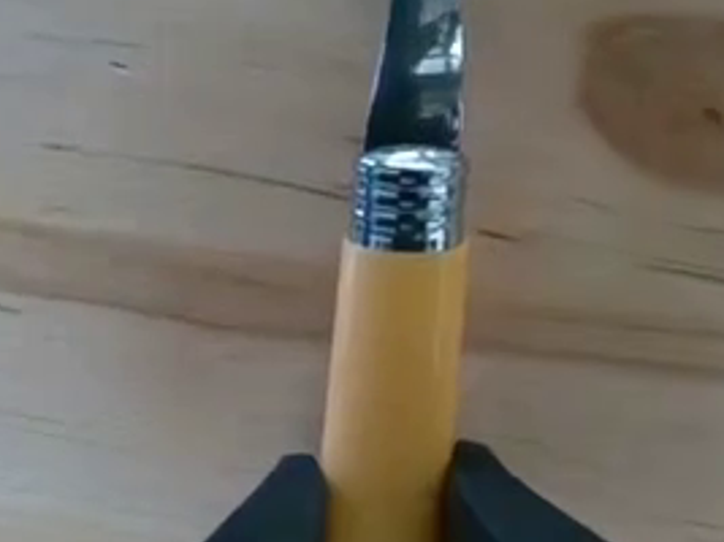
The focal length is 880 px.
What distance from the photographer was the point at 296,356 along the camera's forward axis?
0.109 meters

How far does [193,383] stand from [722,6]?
0.240ft

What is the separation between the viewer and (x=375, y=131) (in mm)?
94

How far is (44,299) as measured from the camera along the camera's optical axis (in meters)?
0.112

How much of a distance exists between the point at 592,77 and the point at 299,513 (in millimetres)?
53

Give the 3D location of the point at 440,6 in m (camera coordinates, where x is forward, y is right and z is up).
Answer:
(0.091, 0.008, 0.026)

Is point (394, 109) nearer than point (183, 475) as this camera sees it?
Yes

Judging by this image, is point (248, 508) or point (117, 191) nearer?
point (248, 508)

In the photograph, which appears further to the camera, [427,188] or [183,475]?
[183,475]

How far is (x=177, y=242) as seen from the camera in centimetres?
10.7

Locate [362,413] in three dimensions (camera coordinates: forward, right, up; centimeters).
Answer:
(9.5, 0.0, -1.6)

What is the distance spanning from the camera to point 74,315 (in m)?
0.112

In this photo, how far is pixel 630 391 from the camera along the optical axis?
104 mm

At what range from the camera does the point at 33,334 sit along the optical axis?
0.375 ft

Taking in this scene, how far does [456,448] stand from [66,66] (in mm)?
64

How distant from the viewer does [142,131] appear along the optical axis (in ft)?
0.337

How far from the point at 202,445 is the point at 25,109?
0.158ft

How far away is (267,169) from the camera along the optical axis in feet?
0.334

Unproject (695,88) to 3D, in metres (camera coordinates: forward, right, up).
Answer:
(0.092, 0.033, 0.018)

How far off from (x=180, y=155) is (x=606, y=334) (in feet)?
0.174
